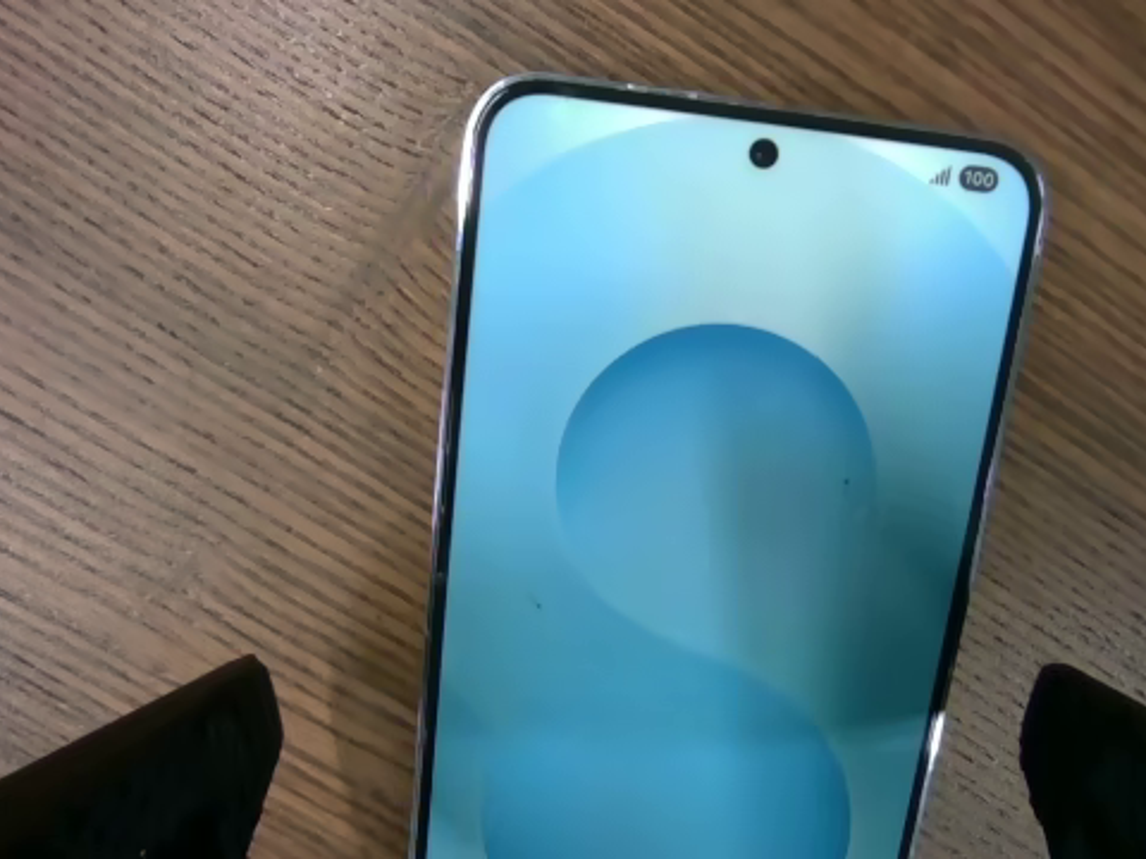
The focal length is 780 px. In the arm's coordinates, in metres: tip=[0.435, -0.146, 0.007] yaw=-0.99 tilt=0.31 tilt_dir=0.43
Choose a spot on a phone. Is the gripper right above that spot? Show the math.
Phone: at (710, 478)
Going straight down, the gripper lands at: (652, 668)
Offset right in the picture ≈ 0.008 m
Offset up in the picture ≈ 0.026 m
Picture right, in the arm's axes = (cos(yaw), sin(yaw)) = (cos(-0.99), sin(-0.99)) = (0.549, -0.836)
Picture up, in the arm's axes = (-sin(yaw), cos(yaw)) = (0.836, 0.549)
Move = offset right × picture right + offset up × picture up = 0.008 × (0.549, -0.836) + 0.026 × (0.836, 0.549) = (0.026, 0.008) m
Target = tip + move = (0.435, -0.146) + (0.026, 0.008) = (0.461, -0.138) m
Distance to move = √(0.026² + 0.008²) = 0.027 m
Lined up (within 0.02 m)? 0.027 ≥ 0.02, so no
